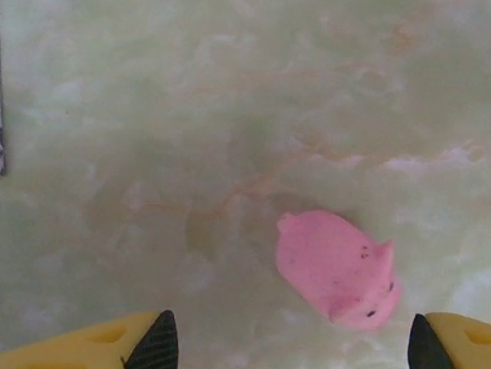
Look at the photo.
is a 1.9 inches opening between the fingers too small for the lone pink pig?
no
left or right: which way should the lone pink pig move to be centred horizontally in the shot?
left
